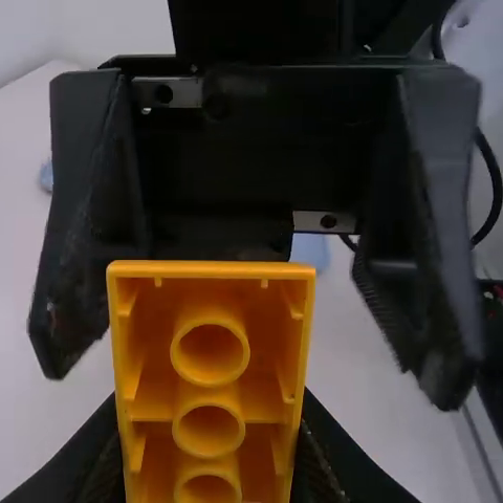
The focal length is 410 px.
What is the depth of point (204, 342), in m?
0.08
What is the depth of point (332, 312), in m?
0.47
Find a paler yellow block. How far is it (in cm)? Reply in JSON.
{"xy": [211, 335], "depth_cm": 8.0}
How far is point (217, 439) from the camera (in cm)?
8.0
